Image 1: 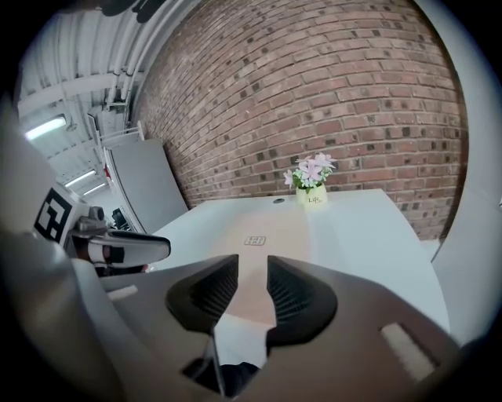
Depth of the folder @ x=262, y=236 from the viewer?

27.4 cm.

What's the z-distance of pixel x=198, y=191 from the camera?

105.1 cm.

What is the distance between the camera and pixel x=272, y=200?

60.5 cm.

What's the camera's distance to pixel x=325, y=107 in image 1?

37.0 cm.

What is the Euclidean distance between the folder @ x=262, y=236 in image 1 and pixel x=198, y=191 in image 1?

94.8 cm.

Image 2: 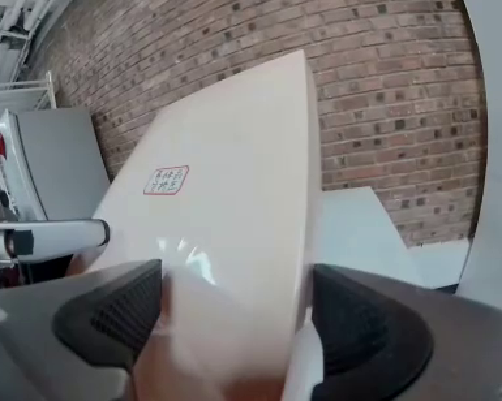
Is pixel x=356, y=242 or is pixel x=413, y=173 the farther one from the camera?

Pixel x=413, y=173.

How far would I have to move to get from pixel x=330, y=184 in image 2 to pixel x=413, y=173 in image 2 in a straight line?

36.6 cm.

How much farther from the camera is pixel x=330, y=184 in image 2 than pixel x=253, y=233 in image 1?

53.5 cm.

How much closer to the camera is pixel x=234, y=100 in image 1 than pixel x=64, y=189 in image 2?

31.6 cm.

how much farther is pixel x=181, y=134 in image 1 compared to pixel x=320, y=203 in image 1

45.5 cm.

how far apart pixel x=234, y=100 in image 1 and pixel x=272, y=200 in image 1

58.5 cm.

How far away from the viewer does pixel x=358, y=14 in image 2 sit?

50.3 cm.

